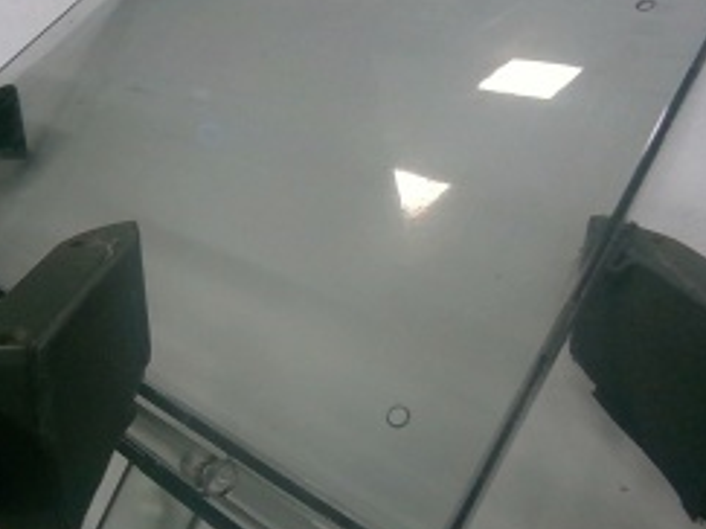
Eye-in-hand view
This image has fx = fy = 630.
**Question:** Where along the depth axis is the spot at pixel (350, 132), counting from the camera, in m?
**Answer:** Roughly 0.151 m from the viewpoint.

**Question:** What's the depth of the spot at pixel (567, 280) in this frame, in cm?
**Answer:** Roughly 11.6 cm from the viewpoint.

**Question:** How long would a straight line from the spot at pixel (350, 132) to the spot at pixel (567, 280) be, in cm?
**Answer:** Looks like 6.3 cm.

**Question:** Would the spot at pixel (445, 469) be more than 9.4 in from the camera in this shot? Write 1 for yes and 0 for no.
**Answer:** 0

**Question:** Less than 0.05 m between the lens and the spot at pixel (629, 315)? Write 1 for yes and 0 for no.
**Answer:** 0

